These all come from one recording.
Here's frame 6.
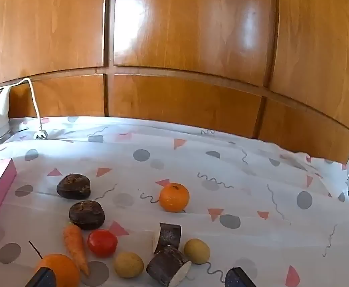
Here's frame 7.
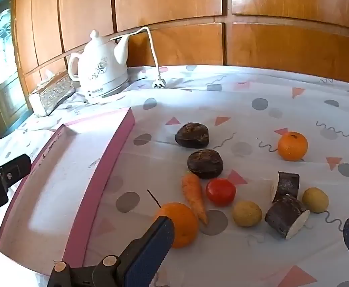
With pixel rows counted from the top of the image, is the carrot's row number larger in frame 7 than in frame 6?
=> No
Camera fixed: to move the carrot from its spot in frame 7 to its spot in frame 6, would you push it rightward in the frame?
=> No
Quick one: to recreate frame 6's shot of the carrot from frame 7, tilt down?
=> No
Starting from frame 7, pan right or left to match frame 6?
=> Right
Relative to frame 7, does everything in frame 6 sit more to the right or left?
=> Left
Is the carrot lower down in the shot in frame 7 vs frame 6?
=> No
